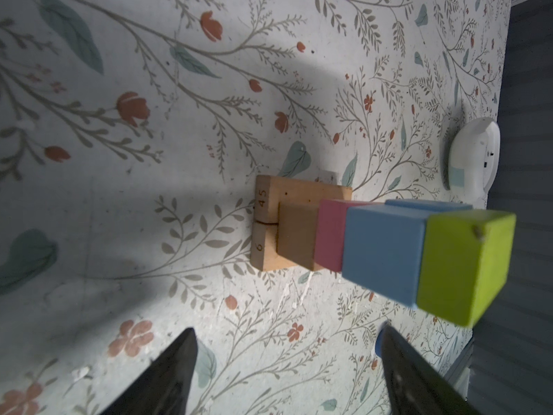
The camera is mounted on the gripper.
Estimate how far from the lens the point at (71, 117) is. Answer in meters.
0.089 meters
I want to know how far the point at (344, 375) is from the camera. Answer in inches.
8.6 inches
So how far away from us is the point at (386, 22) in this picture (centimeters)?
19.9 centimeters
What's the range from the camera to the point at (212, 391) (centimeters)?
13.6 centimeters
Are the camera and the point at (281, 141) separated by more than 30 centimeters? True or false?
false
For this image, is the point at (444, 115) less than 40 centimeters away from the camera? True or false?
true
